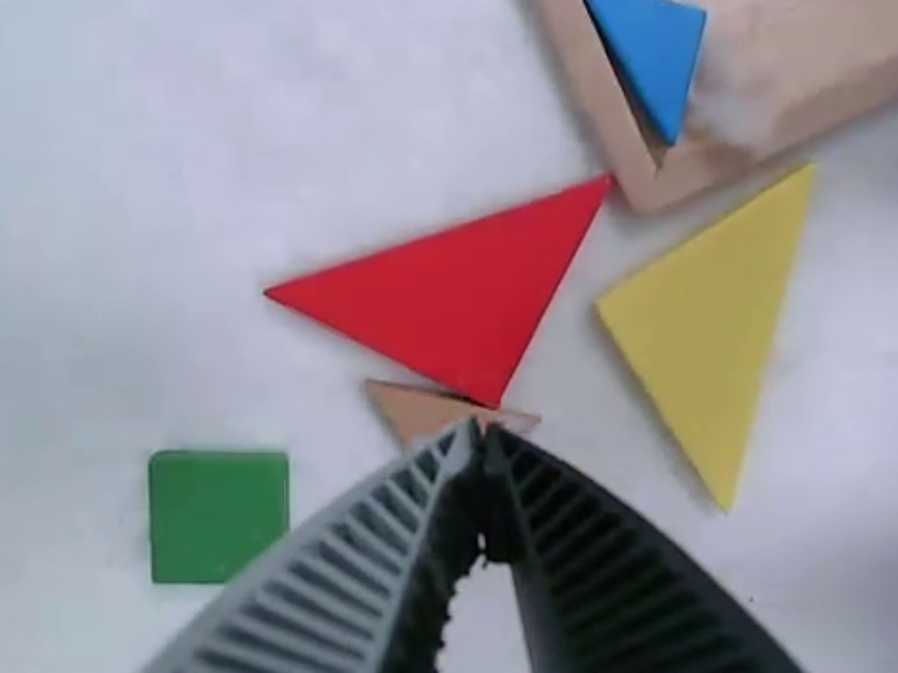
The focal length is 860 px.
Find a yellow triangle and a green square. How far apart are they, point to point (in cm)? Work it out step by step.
Yellow triangle: pixel (712, 323), depth ≈ 23.3 cm
Green square: pixel (221, 510), depth ≈ 23.4 cm
Difference in the image plane ≈ 14.2 cm
Depth difference = 23.4 - 23.3 = 0.1 cm
Straight-line distance = √(difference in the image plane² + depth difference²) = √(14.2² + 0.1²) = 14.2 cm
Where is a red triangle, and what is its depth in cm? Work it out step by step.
Position in the image: (455, 294)
Opposite edges: (436, 232), (494, 405)
Apparent size = √((494 - 436)² + (405 - 232)²) = 182 px
Physical size ≈ 4.9 cm
Depth = focal length × physical size / apparent size = 860 × 4.9 / 182 = 23.2 cm
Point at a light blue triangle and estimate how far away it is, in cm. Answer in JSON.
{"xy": [647, 48], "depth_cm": 22.1}
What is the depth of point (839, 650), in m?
0.253
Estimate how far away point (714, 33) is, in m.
0.228
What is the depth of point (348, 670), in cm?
8.3
